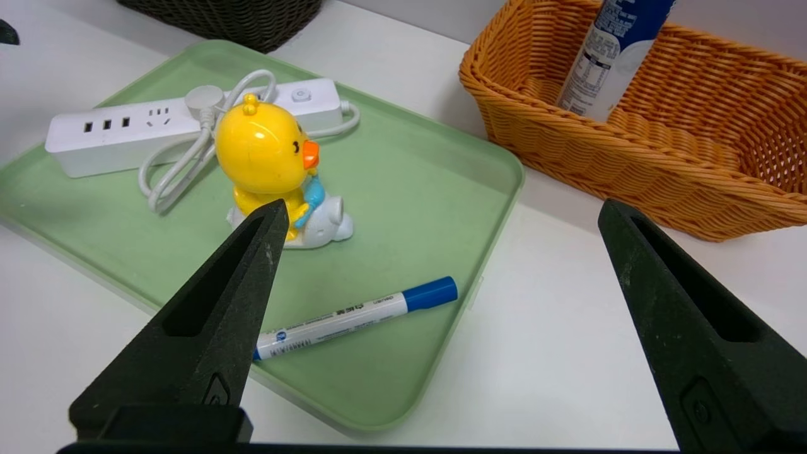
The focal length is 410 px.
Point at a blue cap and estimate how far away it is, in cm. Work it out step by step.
Position in the image: (432, 294)
Endpoints: (406, 302), (455, 286)
Size in the image = √((455 − 406)² + (302 − 286)²) = 52 px
Physical size ≈ 3.6 cm
Depth = focal length × physical size / size in the image = 410 × 3.6 / 52 = 28.4 cm
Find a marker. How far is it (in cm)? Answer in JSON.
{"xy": [337, 323], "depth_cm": 26.8}
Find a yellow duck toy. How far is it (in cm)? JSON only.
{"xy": [267, 153], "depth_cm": 23.0}
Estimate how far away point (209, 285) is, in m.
0.086
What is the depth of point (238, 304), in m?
0.084
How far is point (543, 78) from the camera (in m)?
0.447
